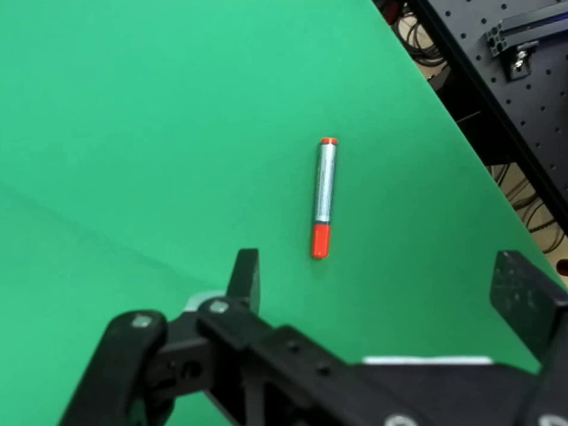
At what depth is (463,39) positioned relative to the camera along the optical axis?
488 mm

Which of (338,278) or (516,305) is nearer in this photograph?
(516,305)

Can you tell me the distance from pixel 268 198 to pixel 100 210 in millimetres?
176

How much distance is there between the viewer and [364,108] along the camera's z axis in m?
0.481

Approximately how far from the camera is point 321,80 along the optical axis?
1.570ft

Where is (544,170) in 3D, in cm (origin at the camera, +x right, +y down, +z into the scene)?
(30.2, -4.9, 49.6)

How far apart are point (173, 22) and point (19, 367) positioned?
39.7 cm

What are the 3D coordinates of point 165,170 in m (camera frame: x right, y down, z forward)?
(-0.126, -0.045, 0.467)

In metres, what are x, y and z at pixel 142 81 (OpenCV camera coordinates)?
(-0.150, -0.139, 0.467)

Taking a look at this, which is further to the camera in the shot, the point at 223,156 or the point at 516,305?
the point at 223,156

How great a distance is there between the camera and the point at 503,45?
471 millimetres

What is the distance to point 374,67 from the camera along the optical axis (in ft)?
1.583

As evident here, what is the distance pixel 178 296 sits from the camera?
1.530ft

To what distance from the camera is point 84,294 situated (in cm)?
46.1

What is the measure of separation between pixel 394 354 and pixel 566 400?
17.03 inches

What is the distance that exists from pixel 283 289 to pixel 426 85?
27.9cm

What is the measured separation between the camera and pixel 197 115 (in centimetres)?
47.0

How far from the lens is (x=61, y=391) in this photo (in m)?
0.460

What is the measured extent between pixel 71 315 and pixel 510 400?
466 mm

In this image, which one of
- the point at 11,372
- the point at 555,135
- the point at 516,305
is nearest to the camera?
the point at 516,305

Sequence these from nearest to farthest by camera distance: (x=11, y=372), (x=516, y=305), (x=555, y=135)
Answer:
(x=516, y=305), (x=11, y=372), (x=555, y=135)

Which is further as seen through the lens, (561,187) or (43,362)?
(561,187)

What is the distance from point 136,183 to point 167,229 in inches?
2.32
